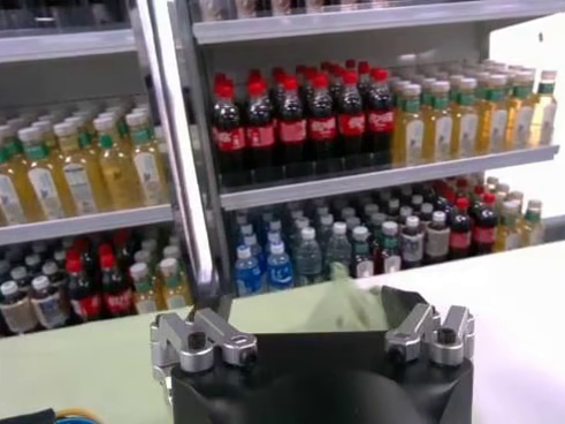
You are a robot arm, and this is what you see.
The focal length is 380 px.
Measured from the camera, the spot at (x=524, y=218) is 102 cm away.
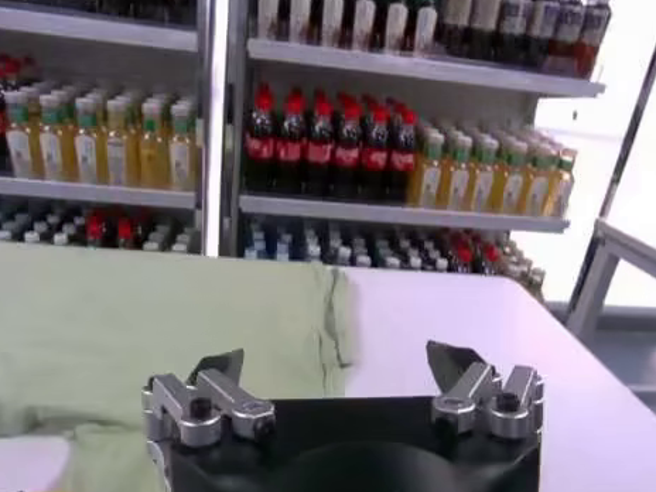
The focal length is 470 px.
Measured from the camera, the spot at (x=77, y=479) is 30 cm away.
